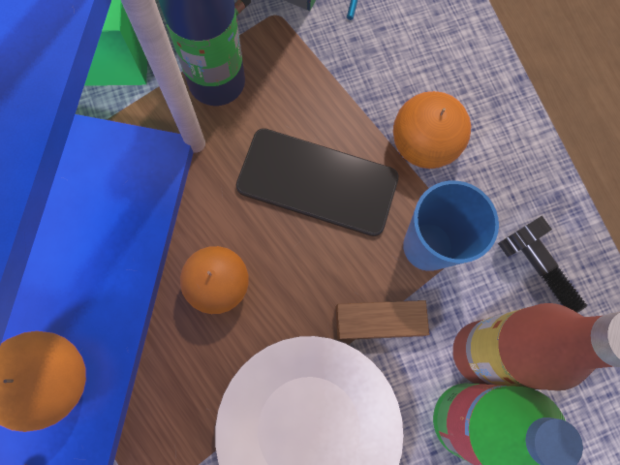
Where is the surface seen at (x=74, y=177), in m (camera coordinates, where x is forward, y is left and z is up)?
(0.522, 0.226, 0.052)

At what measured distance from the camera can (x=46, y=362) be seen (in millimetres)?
416

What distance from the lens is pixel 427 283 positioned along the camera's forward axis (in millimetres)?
528

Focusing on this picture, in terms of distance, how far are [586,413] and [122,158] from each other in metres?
0.50

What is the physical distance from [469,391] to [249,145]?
311mm

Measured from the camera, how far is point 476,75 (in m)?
0.59

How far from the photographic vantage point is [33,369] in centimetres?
41.0

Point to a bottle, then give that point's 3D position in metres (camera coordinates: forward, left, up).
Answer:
[538, 348], at (0.356, -0.149, -0.076)

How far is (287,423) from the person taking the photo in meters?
0.49

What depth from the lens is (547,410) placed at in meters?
0.37

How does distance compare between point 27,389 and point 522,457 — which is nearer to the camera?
point 522,457

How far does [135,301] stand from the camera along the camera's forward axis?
0.49 metres

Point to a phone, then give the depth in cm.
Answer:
[318, 182], 54.0 cm

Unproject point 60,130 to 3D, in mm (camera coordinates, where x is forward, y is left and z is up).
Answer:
(274, 125, 51)

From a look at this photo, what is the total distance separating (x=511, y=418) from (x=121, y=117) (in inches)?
17.74

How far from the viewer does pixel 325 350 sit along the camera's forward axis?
49.3cm

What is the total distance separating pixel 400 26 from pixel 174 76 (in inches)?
11.51

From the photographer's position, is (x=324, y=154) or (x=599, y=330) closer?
(x=599, y=330)

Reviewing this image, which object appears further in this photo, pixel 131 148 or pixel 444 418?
pixel 131 148
